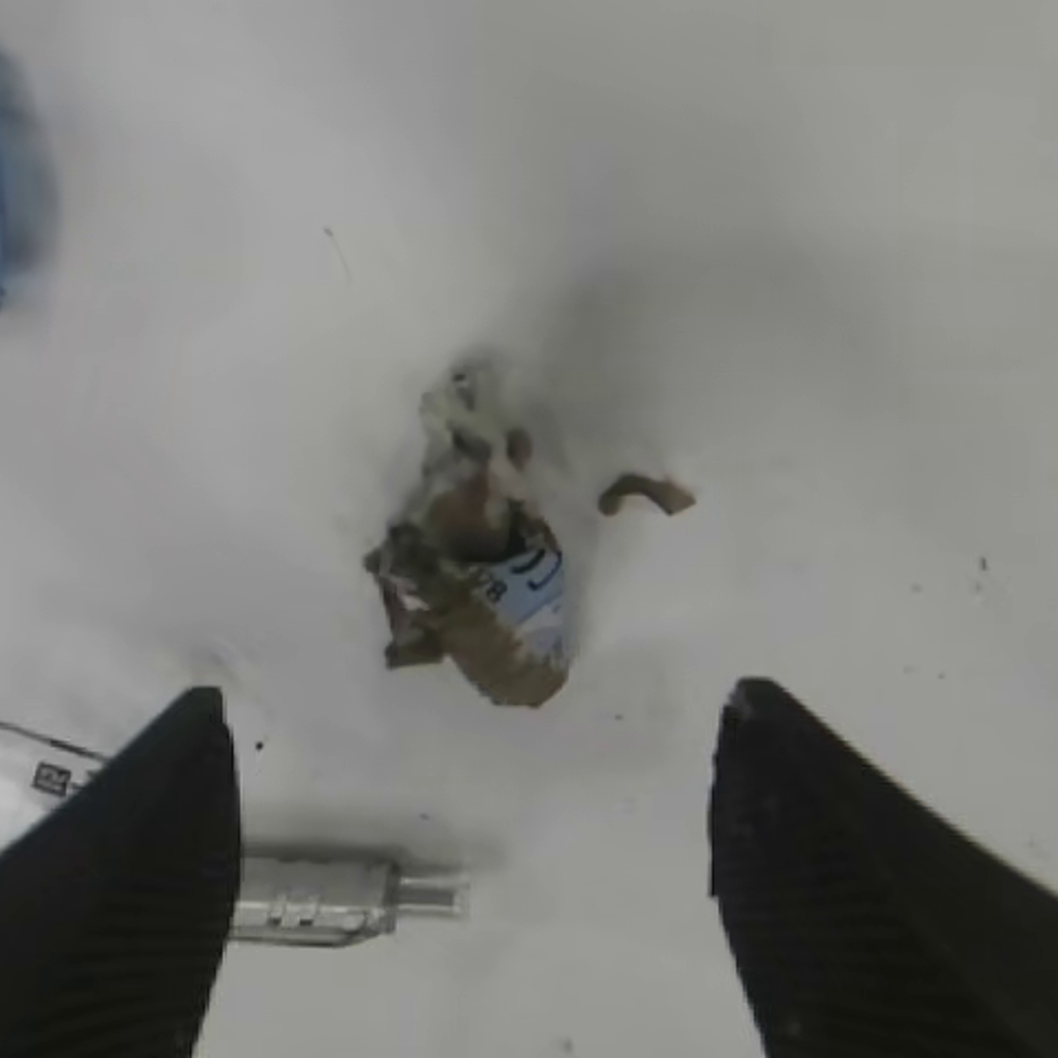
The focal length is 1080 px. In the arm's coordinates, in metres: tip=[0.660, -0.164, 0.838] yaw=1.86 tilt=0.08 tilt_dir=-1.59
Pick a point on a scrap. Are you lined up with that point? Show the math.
Scrap: pixel (479, 578)
Where the gripper would land: (475, 632)
Gap right in the image ≈ 0.000 m
Gap up in the image ≈ 0.007 m
Image right, in the arm's axes = (cos(yaw), sin(yaw)) = (cos(1.86), sin(1.86)) = (-0.285, 0.958)
Image up, in the arm's axes = (-sin(yaw), cos(yaw)) = (-0.958, -0.285)
Move = gap right × image right + gap up × image up = 0.000 × (-0.285, 0.958) + 0.007 × (-0.958, -0.285) = (-0.007, -0.002) m
New position = tip + move = (0.660, -0.164) + (-0.007, -0.002) = (0.653, -0.166) m
Length of the move = √((-0.007)² + (-0.002)²) = 0.007 m
Lined up (within 0.02 m)? 0.007 < 0.02, so yes
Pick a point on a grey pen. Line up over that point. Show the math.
Grey pen: pixel (322, 900)
Where the gripper would land: (475, 632)
Gap right in the image ≈ -0.024 m
Gap up in the image ≈ -0.056 m
Image right, in the arm's axes = (cos(yaw), sin(yaw)) = (cos(1.86), sin(1.86)) = (-0.285, 0.958)
Image up, in the arm's axes = (-sin(yaw), cos(yaw)) = (-0.958, -0.285)
Move = gap right × image right + gap up × image up = -0.024 × (-0.285, 0.958) + (-0.056) × (-0.958, -0.285) = (0.060, -0.007) m
New position = tip + move = (0.660, -0.164) + (0.060, -0.007) = (0.720, -0.171) m
Length of the move = √(0.060² + (-0.007)²) = 0.060 m
Already lined up (within 0.02 m)? 0.060 ≥ 0.02, so no
